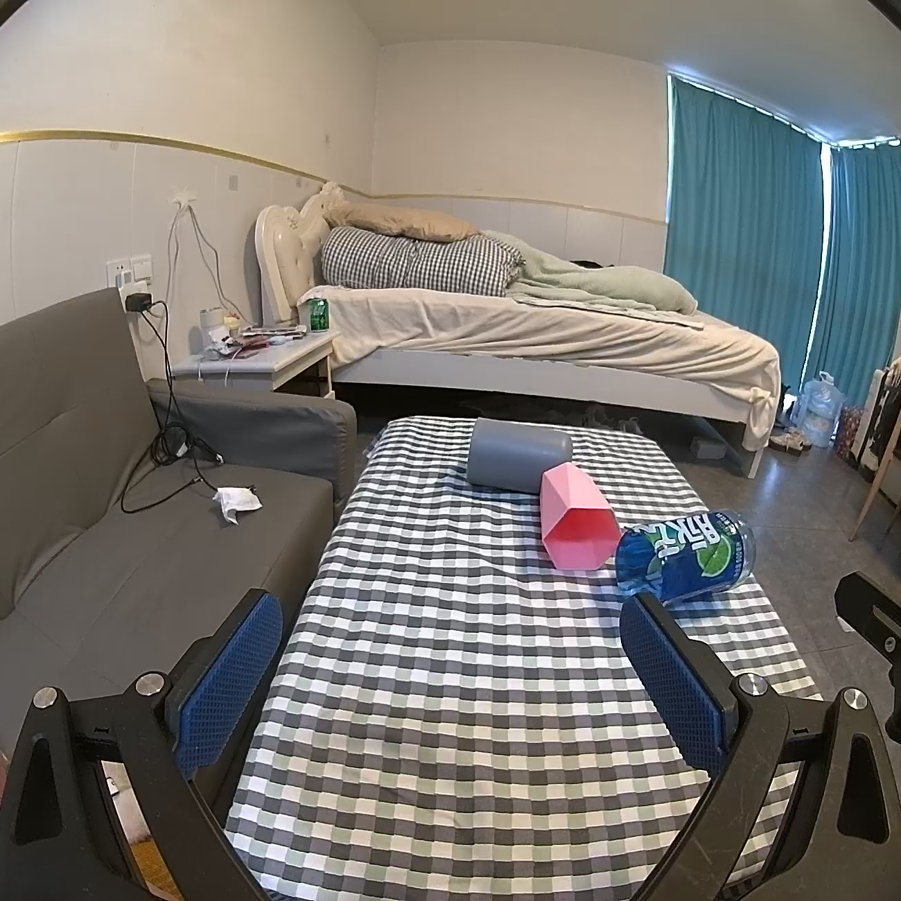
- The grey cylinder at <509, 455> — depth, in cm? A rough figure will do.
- ~42 cm
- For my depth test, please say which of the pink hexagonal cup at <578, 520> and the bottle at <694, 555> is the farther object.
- The pink hexagonal cup
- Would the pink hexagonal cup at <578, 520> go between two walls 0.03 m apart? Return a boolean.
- False
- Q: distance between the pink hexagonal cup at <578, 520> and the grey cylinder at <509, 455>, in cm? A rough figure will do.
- ~12 cm
